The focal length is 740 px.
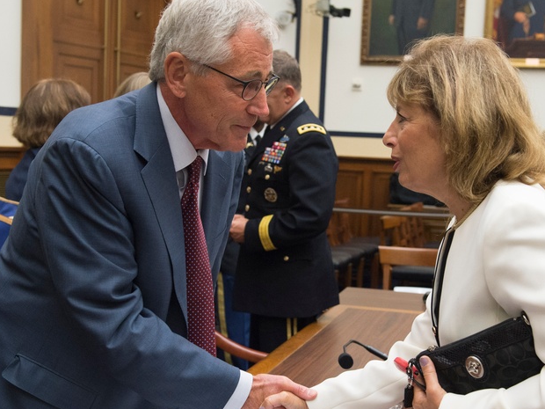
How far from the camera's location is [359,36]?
28.8ft

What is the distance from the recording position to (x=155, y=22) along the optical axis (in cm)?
684

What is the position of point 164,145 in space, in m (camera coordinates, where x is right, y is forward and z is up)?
(-0.21, 1.46, 0.12)

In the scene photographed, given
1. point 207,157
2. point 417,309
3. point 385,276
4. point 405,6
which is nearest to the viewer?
point 207,157

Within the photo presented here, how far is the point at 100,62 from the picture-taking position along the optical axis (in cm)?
630

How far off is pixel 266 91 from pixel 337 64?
746 centimetres

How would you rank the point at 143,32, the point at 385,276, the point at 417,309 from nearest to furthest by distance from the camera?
the point at 417,309
the point at 385,276
the point at 143,32

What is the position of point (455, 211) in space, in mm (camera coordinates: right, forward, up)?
(338, 1347, -13)

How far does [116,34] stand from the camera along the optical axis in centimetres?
641

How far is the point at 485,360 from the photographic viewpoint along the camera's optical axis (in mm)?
1160

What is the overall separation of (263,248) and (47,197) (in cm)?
170

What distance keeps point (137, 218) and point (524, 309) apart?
710mm

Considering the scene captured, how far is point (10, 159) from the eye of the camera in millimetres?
5554

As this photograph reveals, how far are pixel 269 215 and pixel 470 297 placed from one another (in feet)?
6.19

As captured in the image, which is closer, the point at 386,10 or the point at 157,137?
the point at 157,137

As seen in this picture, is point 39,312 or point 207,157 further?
point 207,157

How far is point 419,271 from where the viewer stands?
5758mm

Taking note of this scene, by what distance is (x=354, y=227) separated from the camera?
8.85m

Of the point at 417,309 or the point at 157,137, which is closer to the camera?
the point at 157,137

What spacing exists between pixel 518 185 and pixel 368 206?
7661 mm

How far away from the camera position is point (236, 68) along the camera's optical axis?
148 cm

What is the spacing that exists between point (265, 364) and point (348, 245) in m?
5.13

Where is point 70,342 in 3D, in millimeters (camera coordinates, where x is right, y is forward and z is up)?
(-375, 1404, -257)
